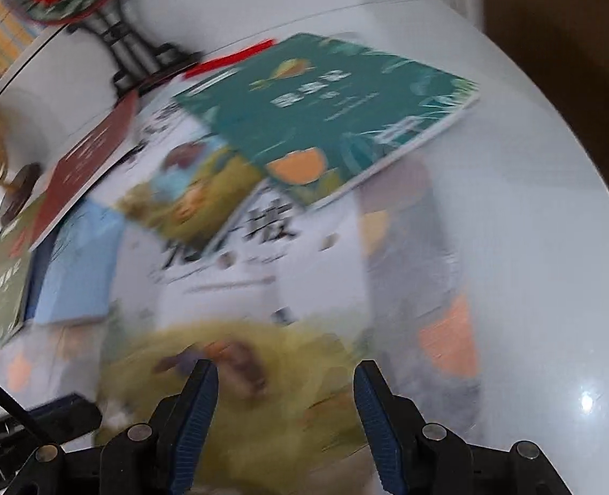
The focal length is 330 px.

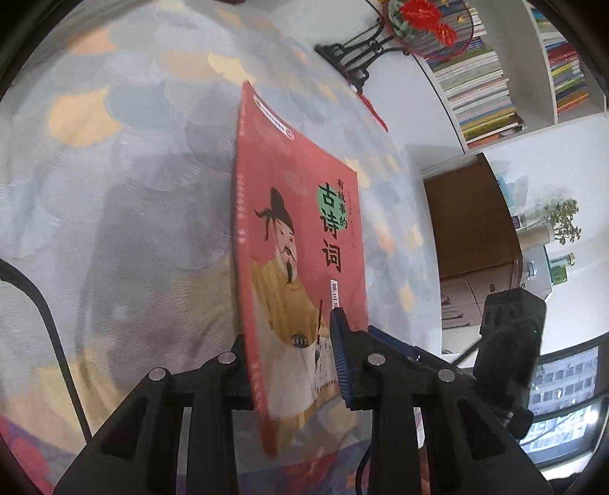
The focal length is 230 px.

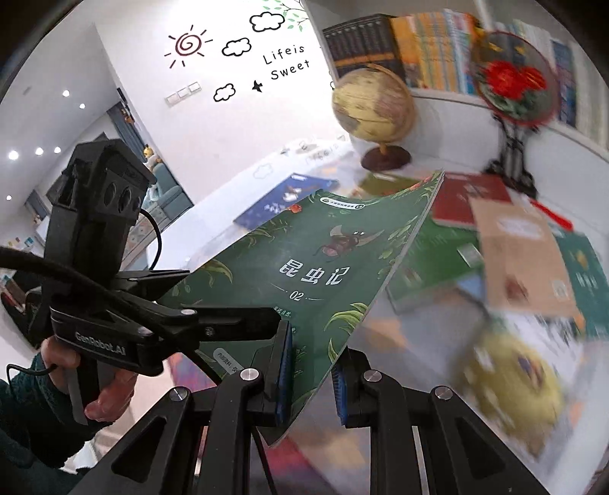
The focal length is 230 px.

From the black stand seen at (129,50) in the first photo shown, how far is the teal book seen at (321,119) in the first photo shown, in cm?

33.8

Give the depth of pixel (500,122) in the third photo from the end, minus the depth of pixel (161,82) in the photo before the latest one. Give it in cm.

8.9

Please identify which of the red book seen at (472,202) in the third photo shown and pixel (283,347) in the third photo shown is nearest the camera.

pixel (283,347) in the third photo shown

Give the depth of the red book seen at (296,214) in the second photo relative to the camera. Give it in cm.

16.5

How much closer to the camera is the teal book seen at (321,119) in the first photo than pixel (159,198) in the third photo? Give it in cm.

120.0

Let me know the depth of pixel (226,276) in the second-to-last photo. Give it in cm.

12.3

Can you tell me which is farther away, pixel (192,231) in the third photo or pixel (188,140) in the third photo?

pixel (188,140) in the third photo

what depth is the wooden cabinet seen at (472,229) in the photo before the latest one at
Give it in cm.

51.4

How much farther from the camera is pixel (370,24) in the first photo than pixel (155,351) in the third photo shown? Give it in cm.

21.6

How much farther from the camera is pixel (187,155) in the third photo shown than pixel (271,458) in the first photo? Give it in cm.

116.8

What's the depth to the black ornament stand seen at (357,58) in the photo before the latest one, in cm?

36.6

